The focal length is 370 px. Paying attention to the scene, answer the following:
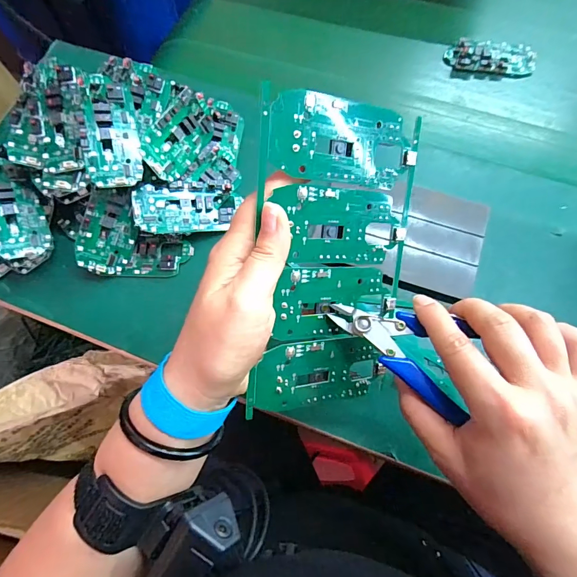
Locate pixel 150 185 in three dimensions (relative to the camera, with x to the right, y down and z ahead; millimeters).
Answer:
(-123, -92, 328)

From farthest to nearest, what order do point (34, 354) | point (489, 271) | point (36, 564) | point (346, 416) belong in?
point (34, 354) > point (489, 271) > point (346, 416) > point (36, 564)

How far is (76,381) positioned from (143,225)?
281mm

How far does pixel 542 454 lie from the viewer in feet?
0.563

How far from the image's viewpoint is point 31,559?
0.219 metres

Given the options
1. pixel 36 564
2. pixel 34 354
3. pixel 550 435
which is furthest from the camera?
pixel 34 354

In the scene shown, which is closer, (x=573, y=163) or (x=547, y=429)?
(x=547, y=429)

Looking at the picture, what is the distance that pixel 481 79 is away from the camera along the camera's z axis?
0.417m

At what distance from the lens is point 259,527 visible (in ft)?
1.161

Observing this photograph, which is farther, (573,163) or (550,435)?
(573,163)

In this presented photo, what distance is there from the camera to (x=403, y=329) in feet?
0.760

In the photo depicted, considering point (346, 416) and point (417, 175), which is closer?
point (346, 416)

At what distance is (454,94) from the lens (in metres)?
0.401

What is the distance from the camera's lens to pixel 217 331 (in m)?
0.182

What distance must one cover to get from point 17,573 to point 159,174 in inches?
11.40

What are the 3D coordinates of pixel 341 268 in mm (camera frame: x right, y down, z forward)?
(34, -13, 235)

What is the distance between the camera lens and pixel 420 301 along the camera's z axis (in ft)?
0.755

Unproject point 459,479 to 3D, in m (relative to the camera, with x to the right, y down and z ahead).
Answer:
(0.092, 0.103, 0.198)

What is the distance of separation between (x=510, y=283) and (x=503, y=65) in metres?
0.255

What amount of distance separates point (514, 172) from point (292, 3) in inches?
14.69

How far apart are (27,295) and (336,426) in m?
0.303

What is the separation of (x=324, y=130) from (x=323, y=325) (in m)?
0.117

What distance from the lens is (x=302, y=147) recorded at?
0.203 metres
